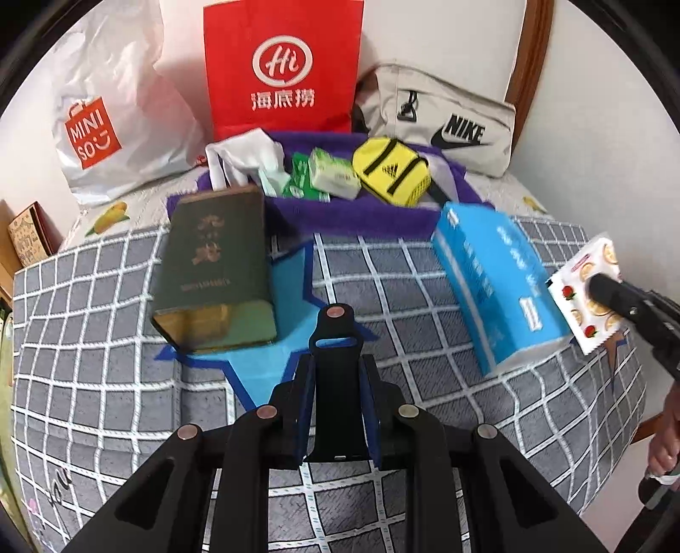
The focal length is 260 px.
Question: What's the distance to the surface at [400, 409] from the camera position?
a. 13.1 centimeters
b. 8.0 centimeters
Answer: b

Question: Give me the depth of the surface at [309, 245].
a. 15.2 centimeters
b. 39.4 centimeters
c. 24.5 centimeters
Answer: c

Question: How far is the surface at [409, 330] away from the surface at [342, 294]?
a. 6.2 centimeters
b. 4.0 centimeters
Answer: a

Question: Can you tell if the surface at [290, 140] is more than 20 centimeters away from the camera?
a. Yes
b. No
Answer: a

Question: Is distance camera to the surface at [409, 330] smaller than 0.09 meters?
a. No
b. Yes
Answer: a

